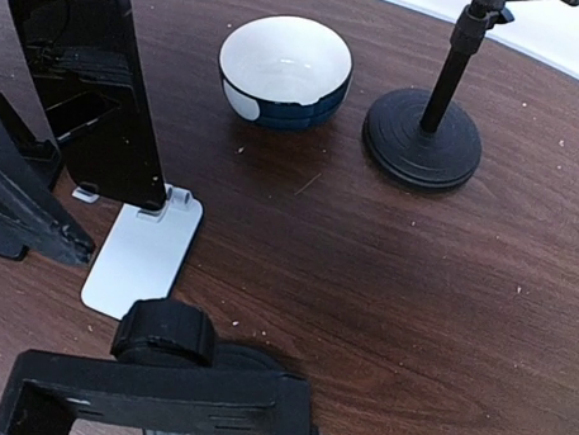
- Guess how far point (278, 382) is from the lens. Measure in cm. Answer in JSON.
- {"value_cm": 8.3}
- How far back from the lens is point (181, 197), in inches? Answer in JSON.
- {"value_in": 12.7}
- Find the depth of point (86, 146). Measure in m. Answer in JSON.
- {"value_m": 0.225}
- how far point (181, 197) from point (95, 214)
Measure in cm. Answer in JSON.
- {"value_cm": 8.3}
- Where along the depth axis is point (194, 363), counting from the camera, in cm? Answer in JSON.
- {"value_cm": 9.4}
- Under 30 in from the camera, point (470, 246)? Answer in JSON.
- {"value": true}
